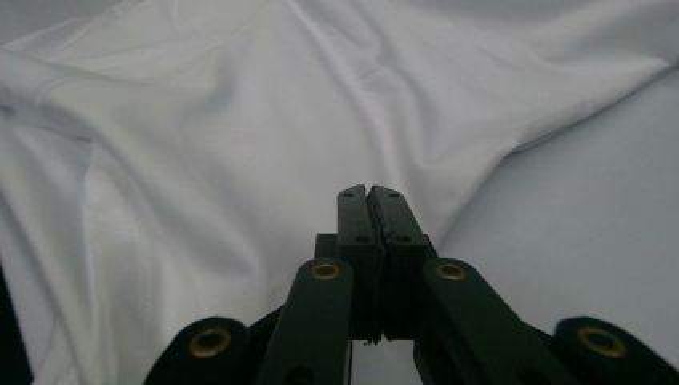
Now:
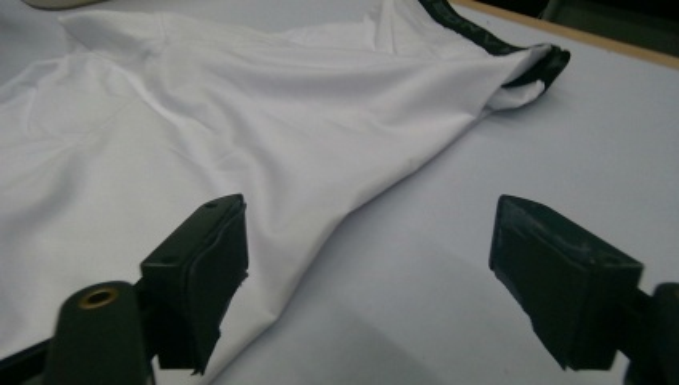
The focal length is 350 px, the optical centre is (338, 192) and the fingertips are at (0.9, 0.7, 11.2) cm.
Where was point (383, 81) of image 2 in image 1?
[549, 8]
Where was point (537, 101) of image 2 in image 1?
out of view
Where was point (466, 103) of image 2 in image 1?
[659, 47]
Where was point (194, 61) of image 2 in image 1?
out of view
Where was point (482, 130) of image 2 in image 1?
[671, 83]
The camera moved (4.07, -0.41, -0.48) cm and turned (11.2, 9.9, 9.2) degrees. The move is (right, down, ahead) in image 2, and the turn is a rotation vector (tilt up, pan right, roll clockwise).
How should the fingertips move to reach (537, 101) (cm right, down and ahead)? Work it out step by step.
In image 1: out of view, so can't triangulate
Estimated depth ≈ 25.5 cm
Right of the camera = (x - centre x) * depth / focal length = (537 - 338) * 25.5 / 350 = 14.5 cm
Down from the camera = (y - centre y) * depth / focal length = (101 - 192) * 25.5 / 350 = -6.6 cm
Offset = (right, down, depth) - fingertips = (14.5, -6.6, 25.5) - (0.9, 0.7, 11.2) = (13.6, -7.3, 14.3) cm
Would closing now pinch that exact spot? no
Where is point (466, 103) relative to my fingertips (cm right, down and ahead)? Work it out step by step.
In image 1: (659, 47)
Lens distortion: small
Corrected for the turn = (659, 47) rotated by (-11.2, -9.9, -9.2) degrees = (530, 98)
Parallax in x = 530 - 466 = 64 px
Pixels from centre = 530 - 338 = 192 px
Depth = (focal length * move right - pixels from centre * move ahead) / parallax = (350 * 4.07 - 192 * (-0.48)) / 64 = (1424.5 - (-92.16)) / 64 = 1516.66 / 64 = 23.7 cm
Right of the camera = (x - centre x) * depth / focal length = (466 - 338) * 23.7 / 350 = 8.7 cm
Down from the camera = (y - centre y) * depth / focal length = (103 - 192) * 23.7 / 350 = -6.0 cm
Offset = (right, down, depth) - fingertips = (8.7, -6.0, 23.7) - (0.9, 0.7, 11.2) = (7.8, -6.7, 12.5) cm
Would closing now pinch that exact spot? no
